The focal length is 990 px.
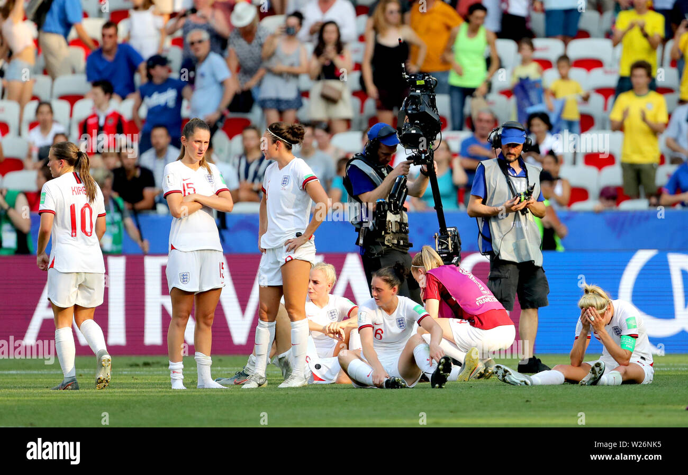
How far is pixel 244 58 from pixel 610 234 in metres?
6.09

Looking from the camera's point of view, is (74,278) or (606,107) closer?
(74,278)

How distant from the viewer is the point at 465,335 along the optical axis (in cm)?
804

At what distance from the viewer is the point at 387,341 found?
784 cm

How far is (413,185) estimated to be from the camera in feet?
28.0

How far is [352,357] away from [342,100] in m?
7.87

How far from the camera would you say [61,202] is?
304 inches

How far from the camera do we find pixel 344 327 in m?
8.41

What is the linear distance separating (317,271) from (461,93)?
672 cm

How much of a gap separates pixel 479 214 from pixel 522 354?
1.33 metres

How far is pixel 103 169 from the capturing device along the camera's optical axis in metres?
13.4

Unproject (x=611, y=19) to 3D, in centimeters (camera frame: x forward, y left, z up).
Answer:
(1639, -445, 363)

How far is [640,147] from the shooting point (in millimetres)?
13781

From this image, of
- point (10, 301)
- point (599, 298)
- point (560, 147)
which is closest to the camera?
point (599, 298)

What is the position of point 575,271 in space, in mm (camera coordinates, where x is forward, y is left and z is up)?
(11766, -2762, -401)

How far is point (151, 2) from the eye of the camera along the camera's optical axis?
16188 mm

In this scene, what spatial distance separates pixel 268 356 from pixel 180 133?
24.8ft

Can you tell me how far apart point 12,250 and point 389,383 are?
702 cm

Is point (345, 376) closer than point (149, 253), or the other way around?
point (345, 376)

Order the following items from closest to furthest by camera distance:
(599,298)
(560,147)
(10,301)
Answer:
(599,298), (10,301), (560,147)

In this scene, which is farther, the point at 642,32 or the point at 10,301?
the point at 642,32

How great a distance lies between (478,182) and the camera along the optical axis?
914 centimetres

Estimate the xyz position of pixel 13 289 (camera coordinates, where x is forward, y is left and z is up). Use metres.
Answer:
(12.05, 4.04, -0.63)
